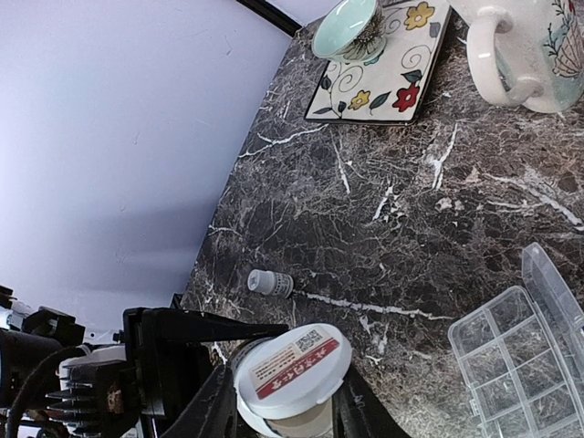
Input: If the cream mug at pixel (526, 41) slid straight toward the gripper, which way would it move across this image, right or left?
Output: left
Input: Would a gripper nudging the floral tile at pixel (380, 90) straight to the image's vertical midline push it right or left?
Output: left
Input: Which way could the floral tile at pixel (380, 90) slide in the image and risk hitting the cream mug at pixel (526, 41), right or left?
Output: right
